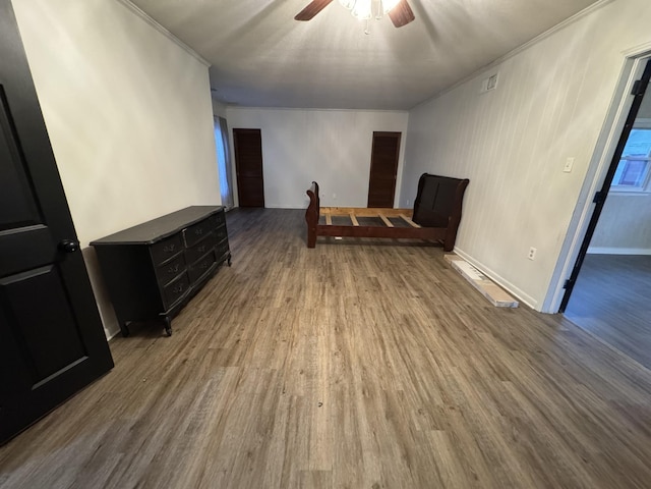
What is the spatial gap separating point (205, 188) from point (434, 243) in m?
3.57

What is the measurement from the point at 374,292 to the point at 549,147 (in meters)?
2.08

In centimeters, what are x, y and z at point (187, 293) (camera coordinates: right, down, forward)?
(-119, 43, 217)

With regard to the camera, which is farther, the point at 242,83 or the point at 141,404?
the point at 242,83

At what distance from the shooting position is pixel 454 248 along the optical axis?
3.83m

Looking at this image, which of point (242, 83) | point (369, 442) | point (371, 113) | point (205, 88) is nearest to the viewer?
point (369, 442)

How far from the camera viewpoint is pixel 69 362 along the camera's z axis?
1394mm

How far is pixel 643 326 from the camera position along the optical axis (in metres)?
2.16

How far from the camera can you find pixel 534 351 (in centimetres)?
185

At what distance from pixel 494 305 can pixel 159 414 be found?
2789 millimetres

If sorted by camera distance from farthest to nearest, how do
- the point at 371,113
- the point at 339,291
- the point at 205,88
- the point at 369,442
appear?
the point at 371,113
the point at 205,88
the point at 339,291
the point at 369,442

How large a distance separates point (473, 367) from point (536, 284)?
1270 mm

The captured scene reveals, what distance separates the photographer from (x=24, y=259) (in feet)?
3.84

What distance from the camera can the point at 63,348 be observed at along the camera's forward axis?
1.35m

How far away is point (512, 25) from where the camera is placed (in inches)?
85.2

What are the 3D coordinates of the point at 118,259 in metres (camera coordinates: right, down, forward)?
(-1.44, 0.10, 1.74)

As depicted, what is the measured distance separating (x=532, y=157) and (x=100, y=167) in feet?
12.0

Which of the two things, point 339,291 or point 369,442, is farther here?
point 339,291

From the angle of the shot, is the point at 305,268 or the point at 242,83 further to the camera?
the point at 242,83

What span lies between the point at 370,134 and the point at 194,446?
6544 mm

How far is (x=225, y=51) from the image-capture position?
9.14ft

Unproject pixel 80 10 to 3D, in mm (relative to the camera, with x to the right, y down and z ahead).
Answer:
(-1549, -1479, 1592)

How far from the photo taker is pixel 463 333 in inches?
80.4
